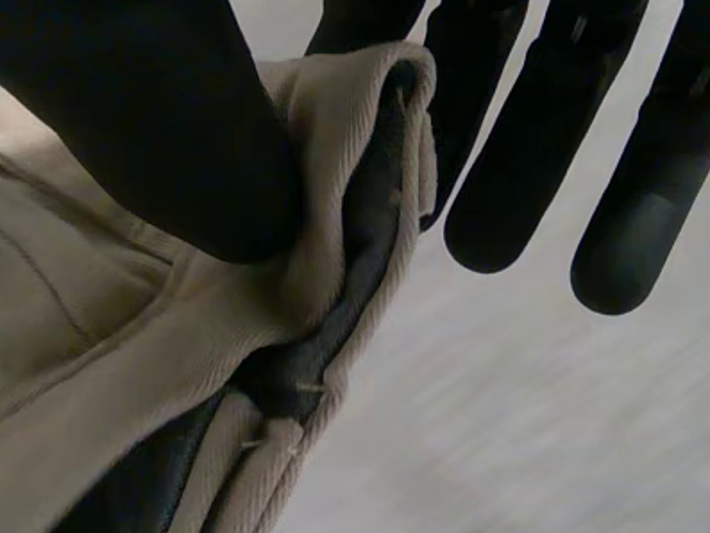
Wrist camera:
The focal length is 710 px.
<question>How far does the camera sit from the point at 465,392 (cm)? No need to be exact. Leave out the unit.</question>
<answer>55</answer>
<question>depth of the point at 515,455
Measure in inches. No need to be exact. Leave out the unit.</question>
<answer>21</answer>
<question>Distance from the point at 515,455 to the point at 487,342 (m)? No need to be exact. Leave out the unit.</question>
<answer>0.09</answer>
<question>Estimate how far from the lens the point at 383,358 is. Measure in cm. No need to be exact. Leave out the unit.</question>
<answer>57</answer>
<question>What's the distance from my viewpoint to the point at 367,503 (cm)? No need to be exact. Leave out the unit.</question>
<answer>56</answer>
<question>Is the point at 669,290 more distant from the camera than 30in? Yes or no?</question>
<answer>No</answer>
